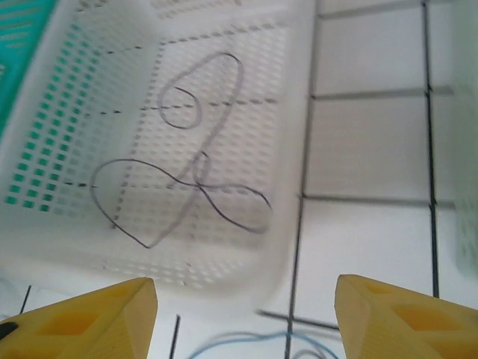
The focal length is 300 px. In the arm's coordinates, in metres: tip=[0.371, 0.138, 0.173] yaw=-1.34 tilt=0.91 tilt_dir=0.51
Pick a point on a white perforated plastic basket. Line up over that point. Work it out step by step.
White perforated plastic basket: pixel (85, 112)
Spot straight below the gripper: (311, 299)
Gap right in the image ≈ -0.212 m
Gap up in the image ≈ 0.190 m
Image right, in the arm's axes = (cos(yaw), sin(yaw)) = (cos(-1.34), sin(-1.34)) = (0.229, -0.973)
Image up, in the arm's axes = (-sin(yaw), cos(yaw)) = (0.973, 0.229)
Move = gap right × image right + gap up × image up = -0.212 × (0.229, -0.973) + 0.190 × (0.973, 0.229) = (0.136, 0.250) m
Target = tip + move = (0.371, 0.138) + (0.136, 0.250) = (0.507, 0.388) m
Length of the move = √(0.136² + 0.250²) = 0.285 m
Lined up to begin with (within 0.02 m)? 0.285 ≥ 0.02, so no
